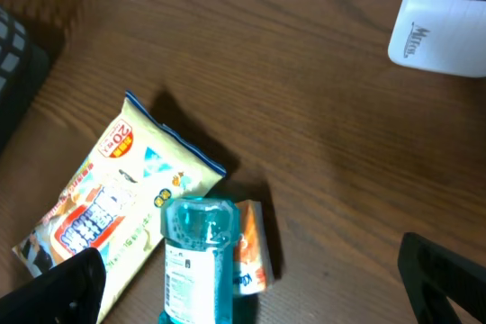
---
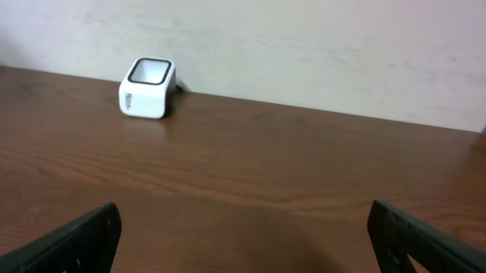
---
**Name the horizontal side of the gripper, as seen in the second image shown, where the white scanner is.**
left

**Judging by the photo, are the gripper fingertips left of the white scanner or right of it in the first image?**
left

